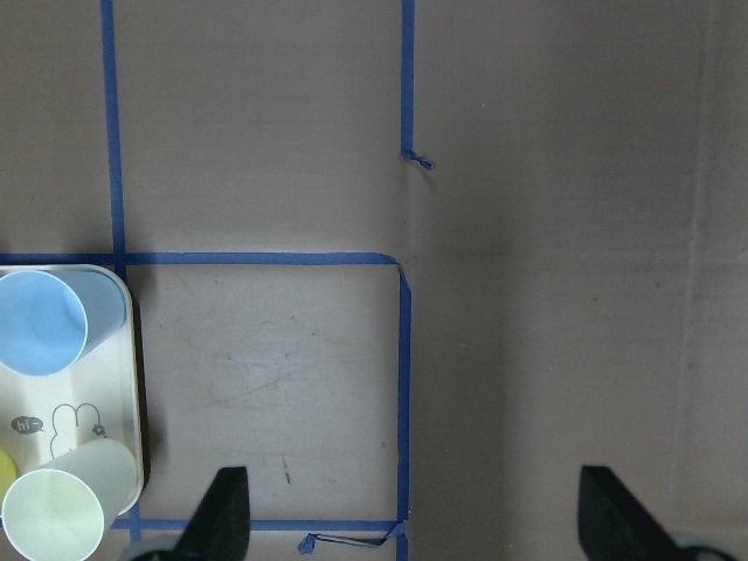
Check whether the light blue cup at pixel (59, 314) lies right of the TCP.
No.
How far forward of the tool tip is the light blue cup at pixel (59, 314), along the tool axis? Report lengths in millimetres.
About 292 mm.
